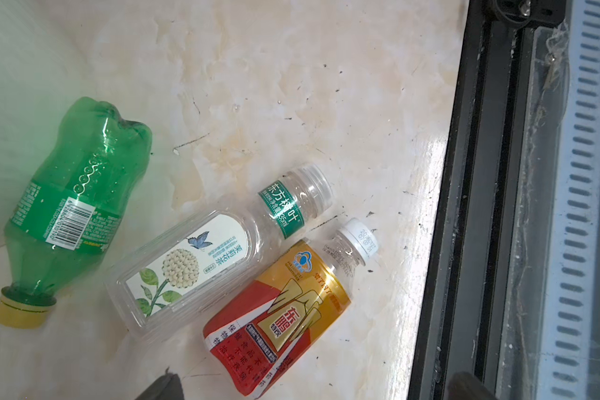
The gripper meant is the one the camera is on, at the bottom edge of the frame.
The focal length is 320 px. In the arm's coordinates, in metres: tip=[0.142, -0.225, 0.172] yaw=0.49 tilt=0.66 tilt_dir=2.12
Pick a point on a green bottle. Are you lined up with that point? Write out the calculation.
Green bottle: pixel (74, 208)
Going straight down, the gripper lands at: (315, 331)
Offset right in the picture ≈ -0.165 m
Offset up in the picture ≈ 0.078 m
Picture right, in the arm's axes = (cos(yaw), sin(yaw)) = (cos(0.49), sin(0.49)) = (0.882, 0.471)
Picture up, in the arm's axes = (-sin(yaw), cos(yaw)) = (-0.471, 0.882)
Move = offset right × picture right + offset up × picture up = -0.165 × (0.882, 0.471) + 0.078 × (-0.471, 0.882) = (-0.182, -0.009) m
Target = tip + move = (0.142, -0.225) + (-0.182, -0.009) = (-0.040, -0.234) m
Length of the move = √((-0.182)² + (-0.009)²) = 0.182 m
Lined up (within 0.02 m)? 0.182 ≥ 0.02, so no
